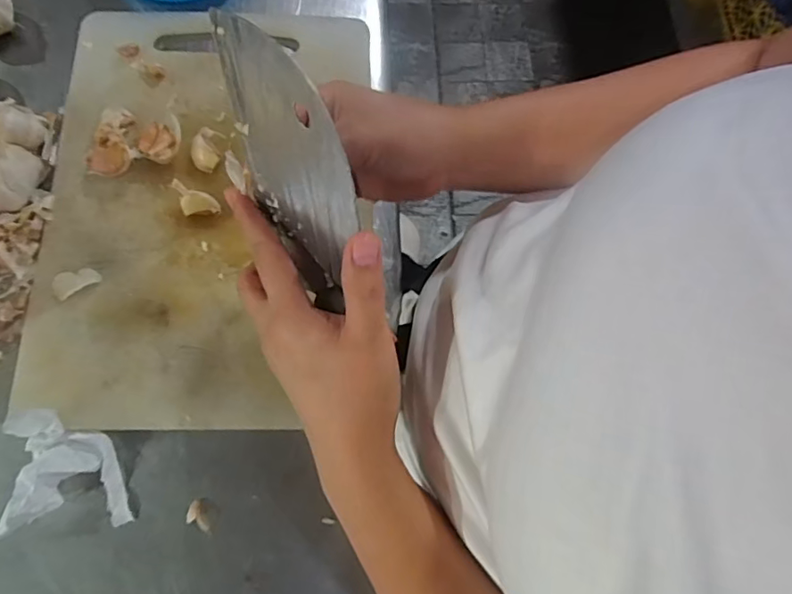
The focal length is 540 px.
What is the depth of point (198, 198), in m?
0.393
